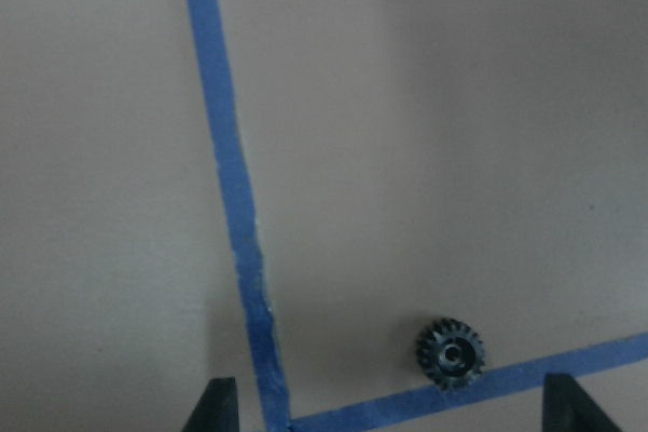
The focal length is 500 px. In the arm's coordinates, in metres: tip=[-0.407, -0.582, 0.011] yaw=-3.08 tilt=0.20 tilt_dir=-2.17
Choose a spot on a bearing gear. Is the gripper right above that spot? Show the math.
Bearing gear: pixel (449, 346)
Spot straight below the gripper: (380, 375)
Gap right in the image ≈ 0.024 m
Gap up in the image ≈ 0.011 m
Image right, in the arm's axes = (cos(yaw), sin(yaw)) = (cos(-3.08), sin(-3.08)) = (-0.998, -0.062)
Image up, in the arm's axes = (-sin(yaw), cos(yaw)) = (0.062, -0.998)
Move = gap right × image right + gap up × image up = 0.024 × (-0.998, -0.062) + 0.011 × (0.062, -0.998) = (-0.023, -0.012) m
Target = tip + move = (-0.407, -0.582) + (-0.023, -0.012) = (-0.430, -0.594) m
Distance to move = √((-0.023)² + (-0.012)²) = 0.026 m
Lined up (within 0.02 m)? 0.026 ≥ 0.02, so no
